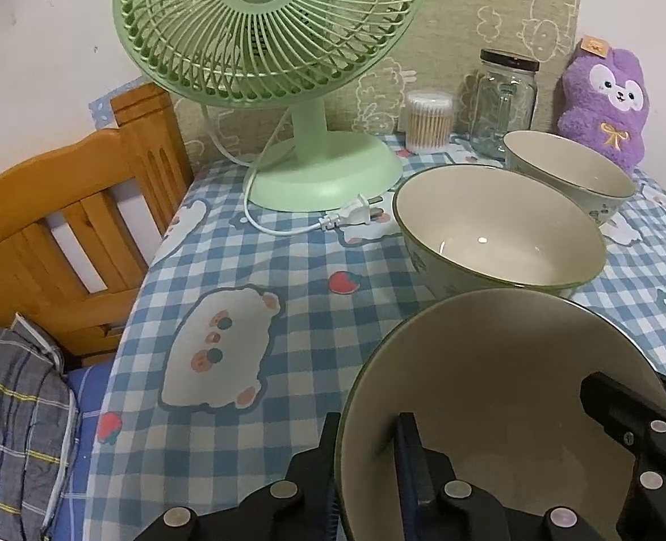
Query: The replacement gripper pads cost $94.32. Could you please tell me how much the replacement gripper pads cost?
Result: $94.32
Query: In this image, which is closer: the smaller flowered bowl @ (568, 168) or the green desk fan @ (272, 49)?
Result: The green desk fan.
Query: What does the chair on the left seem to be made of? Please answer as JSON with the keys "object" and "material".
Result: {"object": "chair", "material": "wood"}
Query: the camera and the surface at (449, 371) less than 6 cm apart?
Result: Nope.
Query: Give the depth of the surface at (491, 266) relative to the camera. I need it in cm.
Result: Roughly 20.8 cm.
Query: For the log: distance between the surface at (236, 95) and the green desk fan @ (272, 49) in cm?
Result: Roughly 4.9 cm.
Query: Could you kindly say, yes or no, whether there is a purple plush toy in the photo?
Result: Yes, there is a purple plush toy at the upper right.
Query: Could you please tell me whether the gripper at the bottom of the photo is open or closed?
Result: The gripper looks open, with its dark jaws apart around the rim of the nearest bowl.
